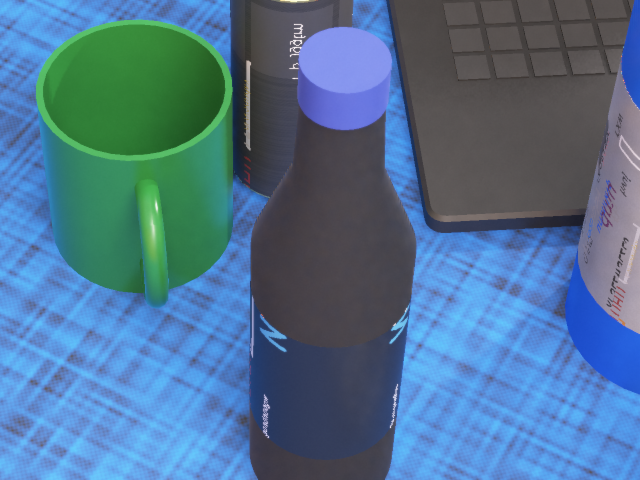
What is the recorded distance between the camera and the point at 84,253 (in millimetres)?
798

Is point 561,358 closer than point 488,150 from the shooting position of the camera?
Yes

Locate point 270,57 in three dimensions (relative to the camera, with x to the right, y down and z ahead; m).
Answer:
(-0.021, -0.078, 0.770)

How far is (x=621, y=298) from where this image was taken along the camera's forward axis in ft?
2.448

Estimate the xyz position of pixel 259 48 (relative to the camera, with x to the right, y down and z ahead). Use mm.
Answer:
(-26, -81, 769)

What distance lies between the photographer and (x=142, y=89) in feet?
2.696

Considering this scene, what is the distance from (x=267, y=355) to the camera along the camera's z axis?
67.3cm

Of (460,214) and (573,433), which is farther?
(460,214)

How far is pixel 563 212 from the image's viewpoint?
832mm

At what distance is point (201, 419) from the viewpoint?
76.7cm

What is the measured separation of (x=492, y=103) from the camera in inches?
34.39

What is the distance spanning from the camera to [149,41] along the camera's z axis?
79.8 centimetres

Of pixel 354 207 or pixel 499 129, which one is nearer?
pixel 354 207

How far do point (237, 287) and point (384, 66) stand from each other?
0.252 m

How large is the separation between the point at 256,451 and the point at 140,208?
11.0 centimetres

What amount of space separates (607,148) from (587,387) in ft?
0.399

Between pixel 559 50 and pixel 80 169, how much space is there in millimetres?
271
